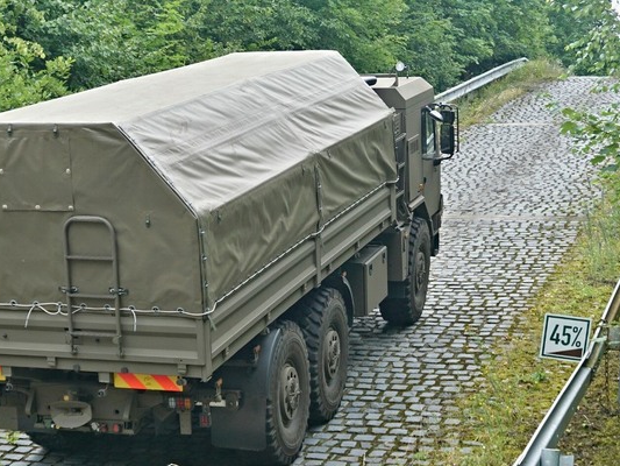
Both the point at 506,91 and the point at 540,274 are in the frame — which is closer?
the point at 540,274

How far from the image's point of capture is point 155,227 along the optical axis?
8421 millimetres

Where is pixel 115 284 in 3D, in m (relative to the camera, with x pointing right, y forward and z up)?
(-1.34, 8.52, -0.36)

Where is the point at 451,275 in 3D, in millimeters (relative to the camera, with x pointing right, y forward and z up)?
(1845, 16308, -553)

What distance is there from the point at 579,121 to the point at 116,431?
4078 millimetres

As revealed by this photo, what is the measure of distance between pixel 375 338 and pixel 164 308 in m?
5.74

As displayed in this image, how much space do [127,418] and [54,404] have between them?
0.61 meters

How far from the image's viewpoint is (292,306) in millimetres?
10935

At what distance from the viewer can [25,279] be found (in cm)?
879

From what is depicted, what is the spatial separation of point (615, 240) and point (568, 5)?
4.28 meters

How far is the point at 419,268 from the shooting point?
14309mm

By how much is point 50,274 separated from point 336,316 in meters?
3.37

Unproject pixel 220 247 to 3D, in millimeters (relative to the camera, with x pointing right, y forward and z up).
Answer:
(-627, 8691, -102)

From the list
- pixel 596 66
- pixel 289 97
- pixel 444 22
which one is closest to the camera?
pixel 289 97

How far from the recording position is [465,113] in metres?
30.2

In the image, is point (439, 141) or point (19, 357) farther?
point (439, 141)

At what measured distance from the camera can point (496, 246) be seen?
17643mm

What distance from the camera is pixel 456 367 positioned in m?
12.5

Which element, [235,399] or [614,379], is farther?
[614,379]

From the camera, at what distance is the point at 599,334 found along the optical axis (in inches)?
446

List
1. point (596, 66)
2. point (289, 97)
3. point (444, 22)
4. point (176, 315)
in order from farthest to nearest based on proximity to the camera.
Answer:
point (444, 22)
point (596, 66)
point (289, 97)
point (176, 315)

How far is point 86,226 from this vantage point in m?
8.61

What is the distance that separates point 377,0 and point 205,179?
17.8m
